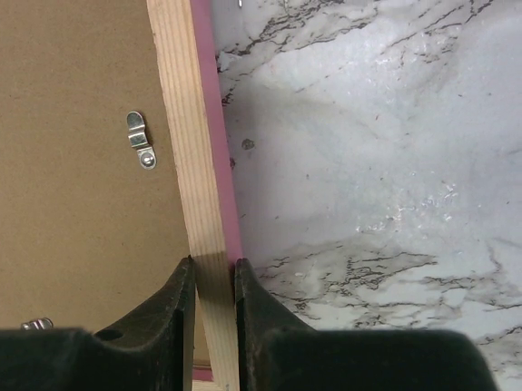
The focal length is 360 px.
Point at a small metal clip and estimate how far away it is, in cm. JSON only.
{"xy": [135, 122], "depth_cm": 14.7}
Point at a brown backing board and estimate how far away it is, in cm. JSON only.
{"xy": [61, 231], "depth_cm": 17.2}
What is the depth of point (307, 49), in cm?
14.7
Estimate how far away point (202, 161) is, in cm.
13.1
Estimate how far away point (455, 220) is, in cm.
15.6
